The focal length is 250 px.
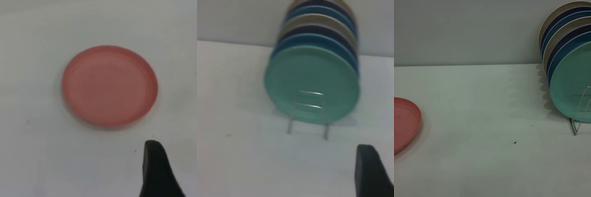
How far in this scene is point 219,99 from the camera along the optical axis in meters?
0.643

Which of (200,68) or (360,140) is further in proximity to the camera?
(200,68)

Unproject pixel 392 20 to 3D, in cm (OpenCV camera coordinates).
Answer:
(26.5, -21.4, 68.3)

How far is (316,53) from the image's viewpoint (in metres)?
0.463

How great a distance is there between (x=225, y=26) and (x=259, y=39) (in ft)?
0.355

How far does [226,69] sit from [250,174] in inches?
13.44

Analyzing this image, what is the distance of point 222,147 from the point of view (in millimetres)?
544

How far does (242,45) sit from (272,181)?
1.536 feet

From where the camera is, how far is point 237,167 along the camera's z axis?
20.13 inches

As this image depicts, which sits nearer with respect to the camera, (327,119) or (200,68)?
(327,119)

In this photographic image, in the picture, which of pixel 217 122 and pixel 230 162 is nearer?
pixel 230 162

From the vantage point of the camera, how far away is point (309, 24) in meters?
0.510

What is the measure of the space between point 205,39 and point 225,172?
0.478m

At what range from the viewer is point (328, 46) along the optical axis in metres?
0.466

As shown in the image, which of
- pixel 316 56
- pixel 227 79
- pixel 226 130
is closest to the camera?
pixel 316 56

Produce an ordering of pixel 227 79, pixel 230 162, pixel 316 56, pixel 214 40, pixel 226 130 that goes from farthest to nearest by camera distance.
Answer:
pixel 214 40 > pixel 227 79 > pixel 226 130 > pixel 230 162 > pixel 316 56

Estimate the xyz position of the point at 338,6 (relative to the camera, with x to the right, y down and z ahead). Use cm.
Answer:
(10.2, -22.1, 60.1)

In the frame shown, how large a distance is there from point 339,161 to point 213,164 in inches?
10.22

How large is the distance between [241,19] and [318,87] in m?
0.359

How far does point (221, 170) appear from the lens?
508 millimetres

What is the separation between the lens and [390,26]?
2.288ft

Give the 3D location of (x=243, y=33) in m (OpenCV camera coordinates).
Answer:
(-0.157, -0.199, 0.772)

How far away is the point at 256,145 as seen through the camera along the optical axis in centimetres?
54.6
